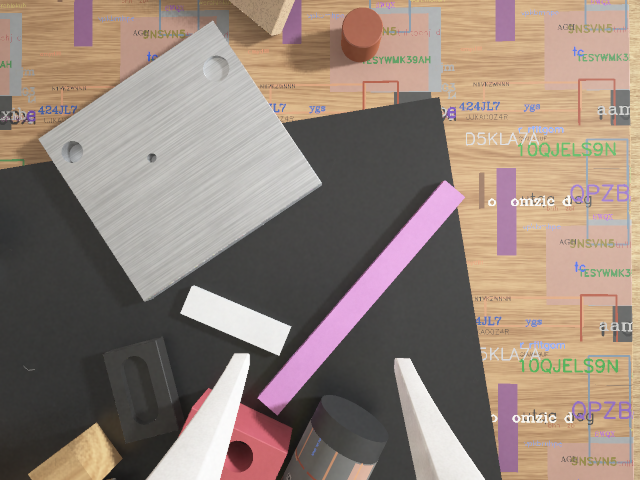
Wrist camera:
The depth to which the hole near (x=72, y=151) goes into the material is 0.9 cm.
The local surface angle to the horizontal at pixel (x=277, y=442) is 89°.
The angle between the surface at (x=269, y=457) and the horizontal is 0°.
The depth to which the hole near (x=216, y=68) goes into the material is 0.3 cm.
